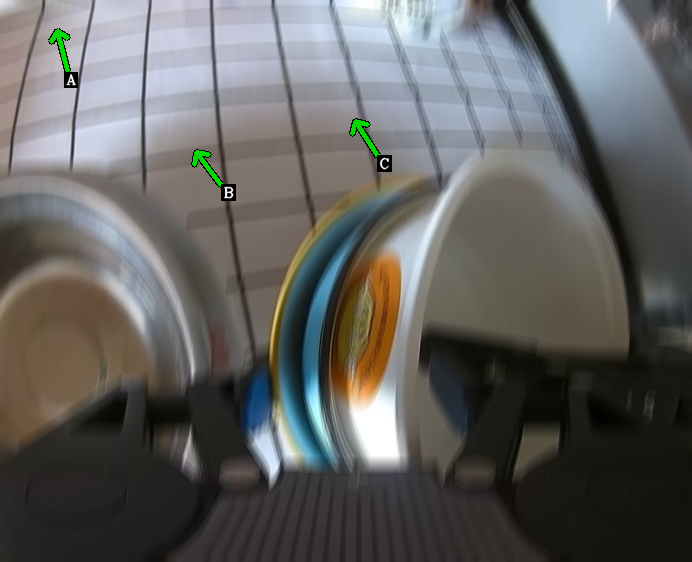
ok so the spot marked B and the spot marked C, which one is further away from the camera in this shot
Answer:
The spot marked C.
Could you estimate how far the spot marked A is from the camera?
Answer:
~19.3 cm.
